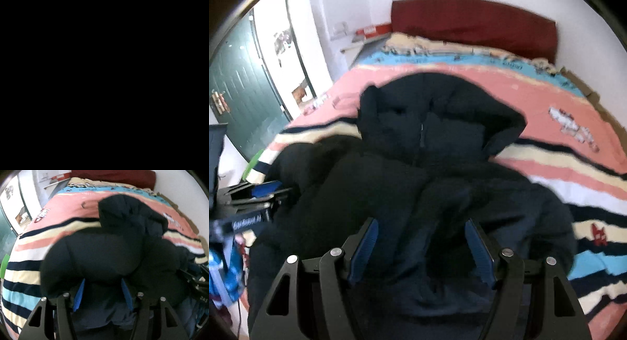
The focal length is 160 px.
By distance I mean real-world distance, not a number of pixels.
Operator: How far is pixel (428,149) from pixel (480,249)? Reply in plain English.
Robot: The distance of pixel (428,149) from pixel (480,249) is about 0.193 m.
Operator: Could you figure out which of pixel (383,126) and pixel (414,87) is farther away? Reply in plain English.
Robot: Depth comparison of pixel (383,126) and pixel (414,87): the farther is pixel (414,87).
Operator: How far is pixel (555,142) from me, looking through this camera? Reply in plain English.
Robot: Relative to the camera, pixel (555,142) sits at a depth of 0.313 m.
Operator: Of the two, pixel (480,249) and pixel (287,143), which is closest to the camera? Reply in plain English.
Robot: For pixel (480,249) versus pixel (287,143), closer to the camera is pixel (480,249).
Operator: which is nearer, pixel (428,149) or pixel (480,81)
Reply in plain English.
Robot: Comparing pixel (428,149) and pixel (480,81), the smaller distance from the camera belongs to pixel (428,149).
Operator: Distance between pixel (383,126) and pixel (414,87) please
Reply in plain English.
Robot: The distance from pixel (383,126) to pixel (414,87) is 0.140 m.
